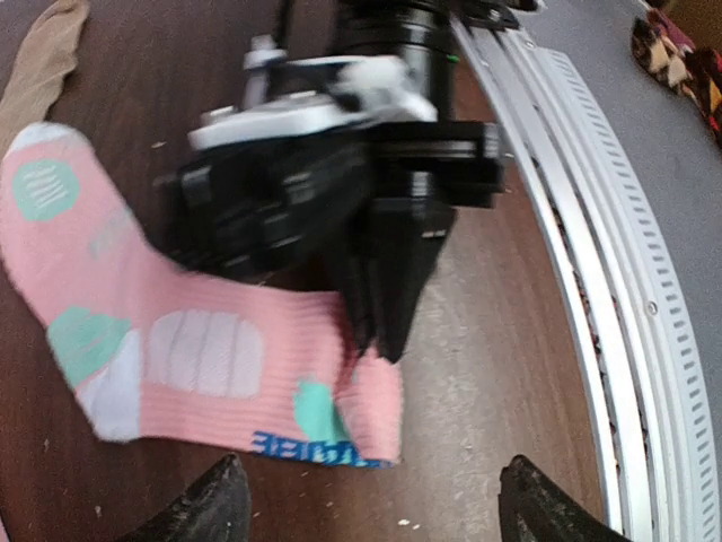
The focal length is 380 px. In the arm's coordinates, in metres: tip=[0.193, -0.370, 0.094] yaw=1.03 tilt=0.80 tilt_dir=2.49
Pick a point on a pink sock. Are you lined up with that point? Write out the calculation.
Pink sock: at (169, 352)
Spot straight below the gripper: (356, 457)
Offset right in the image ≈ -0.091 m
Offset up in the image ≈ 0.042 m
Image right, in the arm's axes = (cos(yaw), sin(yaw)) = (cos(1.03), sin(1.03)) = (0.515, 0.857)
Image up, in the arm's axes = (-sin(yaw), cos(yaw)) = (-0.857, 0.515)
Move = offset right · image right + offset up · image up = -0.091 · (0.515, 0.857) + 0.042 · (-0.857, 0.515) = (-0.083, -0.056) m
Goal = tip + move = (0.193, -0.370) + (-0.083, -0.056) = (0.110, -0.426) m
Length of the move = √((-0.083)² + (-0.056)²) = 0.100 m
Lined up (within 0.02 m)? 0.100 ≥ 0.02, so no
